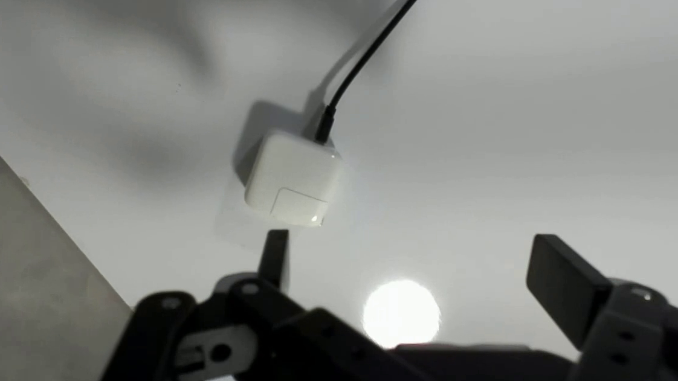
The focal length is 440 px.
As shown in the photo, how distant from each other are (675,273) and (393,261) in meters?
0.197

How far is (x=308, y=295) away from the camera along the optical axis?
284mm

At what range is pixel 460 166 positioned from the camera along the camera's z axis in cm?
27.4

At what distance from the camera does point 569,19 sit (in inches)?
10.30

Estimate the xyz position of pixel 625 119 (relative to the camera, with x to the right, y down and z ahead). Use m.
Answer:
(0.177, -0.044, 0.278)

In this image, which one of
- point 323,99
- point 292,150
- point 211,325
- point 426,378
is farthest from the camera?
point 323,99

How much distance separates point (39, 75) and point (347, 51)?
16.8 centimetres

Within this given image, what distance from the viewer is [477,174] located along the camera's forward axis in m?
0.276

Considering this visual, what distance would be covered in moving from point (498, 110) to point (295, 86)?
12.2cm

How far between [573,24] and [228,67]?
201 mm

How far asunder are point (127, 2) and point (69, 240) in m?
0.141

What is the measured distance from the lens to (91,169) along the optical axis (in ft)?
0.829

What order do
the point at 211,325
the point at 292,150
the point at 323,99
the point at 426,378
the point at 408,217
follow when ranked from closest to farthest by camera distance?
the point at 426,378 → the point at 211,325 → the point at 292,150 → the point at 323,99 → the point at 408,217

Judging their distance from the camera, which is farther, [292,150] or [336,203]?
[336,203]

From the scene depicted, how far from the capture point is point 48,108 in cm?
24.3

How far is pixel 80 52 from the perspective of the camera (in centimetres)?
23.8

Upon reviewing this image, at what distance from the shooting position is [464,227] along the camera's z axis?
284 mm

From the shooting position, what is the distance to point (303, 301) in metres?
0.284

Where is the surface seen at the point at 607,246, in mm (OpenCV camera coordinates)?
(178, 37, 297)

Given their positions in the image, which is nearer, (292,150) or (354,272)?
(292,150)

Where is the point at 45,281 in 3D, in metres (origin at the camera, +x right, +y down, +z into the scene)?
(-0.180, 0.056, 0.267)

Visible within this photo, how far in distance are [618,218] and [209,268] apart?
0.870 ft

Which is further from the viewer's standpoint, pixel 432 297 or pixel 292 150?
pixel 432 297
